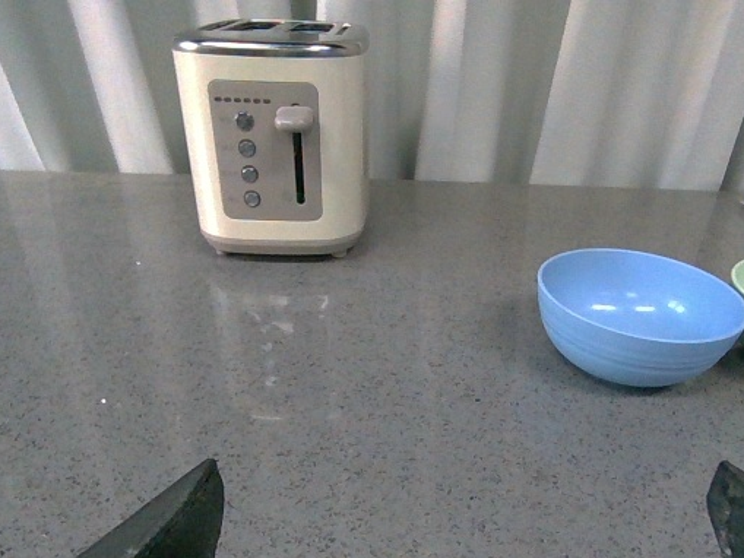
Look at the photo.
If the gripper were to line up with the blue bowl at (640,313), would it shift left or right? right
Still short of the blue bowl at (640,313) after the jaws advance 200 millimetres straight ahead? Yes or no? yes
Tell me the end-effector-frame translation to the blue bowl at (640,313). 170 millimetres right, 121 millimetres down and 322 millimetres forward
